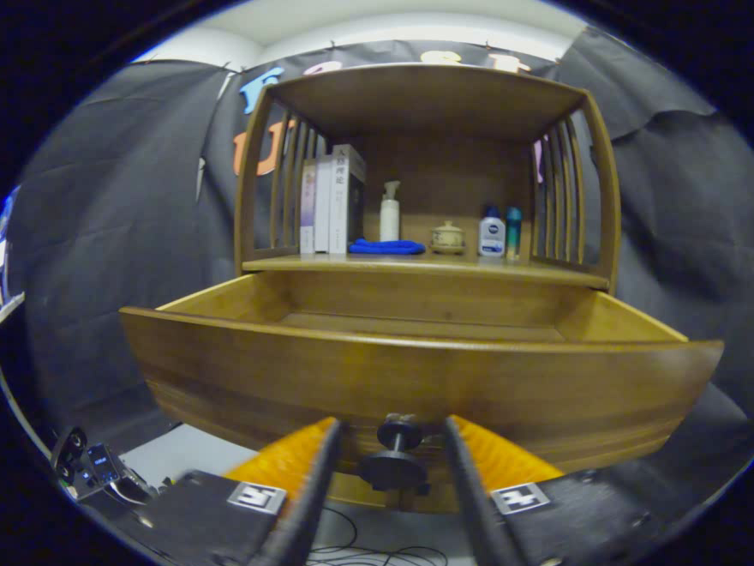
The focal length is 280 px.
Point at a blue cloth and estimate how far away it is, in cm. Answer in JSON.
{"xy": [396, 247], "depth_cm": 52.5}
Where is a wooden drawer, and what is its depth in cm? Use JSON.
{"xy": [290, 348], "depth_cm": 13.2}
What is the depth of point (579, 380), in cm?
11.8
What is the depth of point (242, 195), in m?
0.316
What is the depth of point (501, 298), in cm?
43.3
